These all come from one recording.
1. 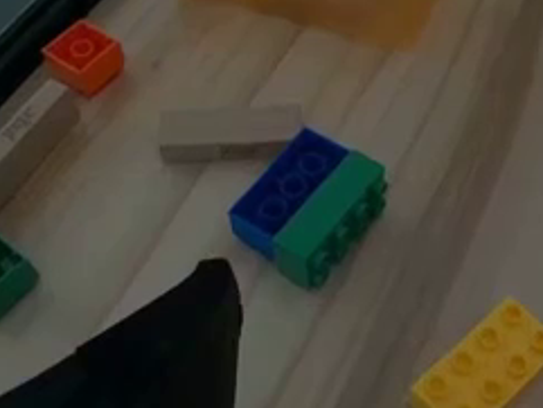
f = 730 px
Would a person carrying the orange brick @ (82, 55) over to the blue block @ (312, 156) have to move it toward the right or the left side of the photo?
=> Right
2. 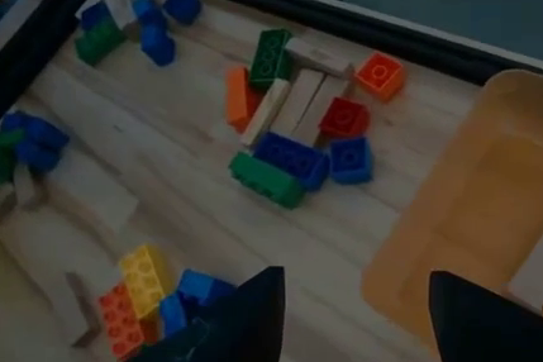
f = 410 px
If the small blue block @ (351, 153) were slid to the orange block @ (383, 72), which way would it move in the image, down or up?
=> Up
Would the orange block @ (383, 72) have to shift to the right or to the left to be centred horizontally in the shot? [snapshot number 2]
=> Left
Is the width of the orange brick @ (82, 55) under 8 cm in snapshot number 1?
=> Yes
